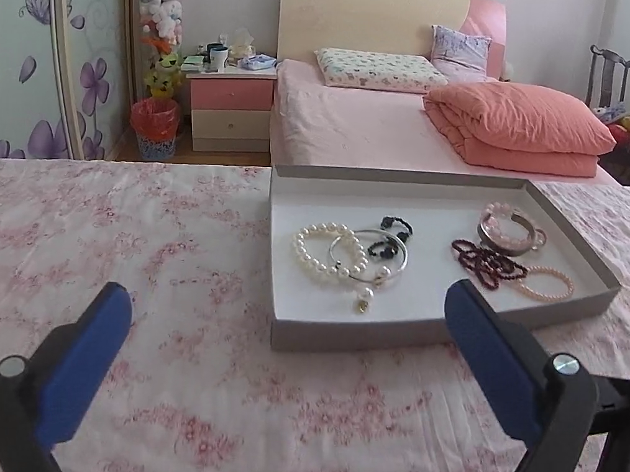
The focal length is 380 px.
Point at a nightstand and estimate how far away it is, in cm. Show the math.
Location: (233, 101)
Edges: (231, 66), (231, 150)
Apparent size = 150 − 66 = 84 px
Physical size ≈ 45.8 cm
Depth = focal length × physical size ÷ apparent size = 380 × 45.8 ÷ 84 = 207.2 cm
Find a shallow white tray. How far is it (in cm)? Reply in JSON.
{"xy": [430, 205], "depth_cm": 40.9}
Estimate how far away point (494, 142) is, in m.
1.135
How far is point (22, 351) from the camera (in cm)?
20.4
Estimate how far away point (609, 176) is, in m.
1.219
